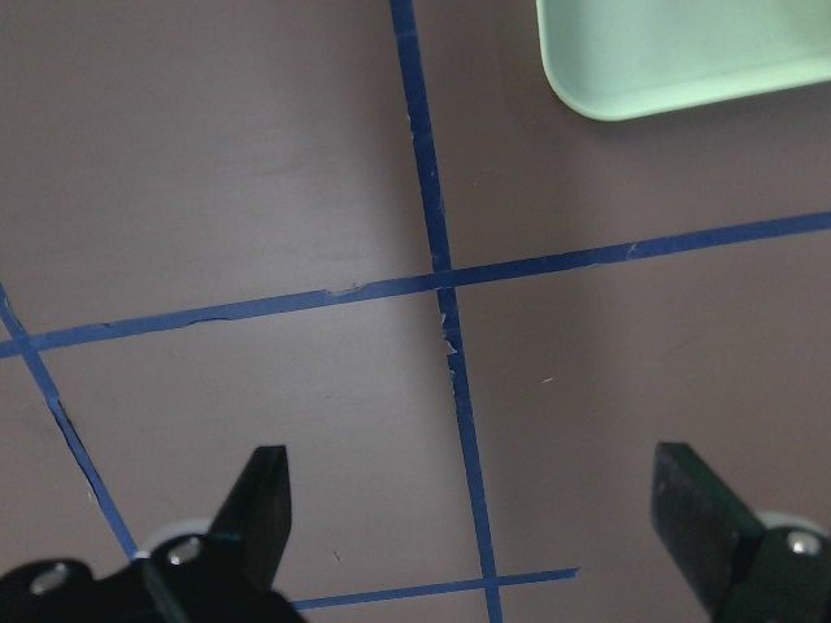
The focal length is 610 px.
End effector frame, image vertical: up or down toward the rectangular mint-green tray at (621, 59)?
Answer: up
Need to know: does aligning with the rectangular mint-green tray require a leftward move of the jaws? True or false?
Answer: false
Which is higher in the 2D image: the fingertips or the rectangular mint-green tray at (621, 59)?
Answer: the rectangular mint-green tray at (621, 59)
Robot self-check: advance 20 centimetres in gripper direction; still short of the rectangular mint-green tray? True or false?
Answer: false
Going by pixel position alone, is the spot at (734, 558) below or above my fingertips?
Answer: below
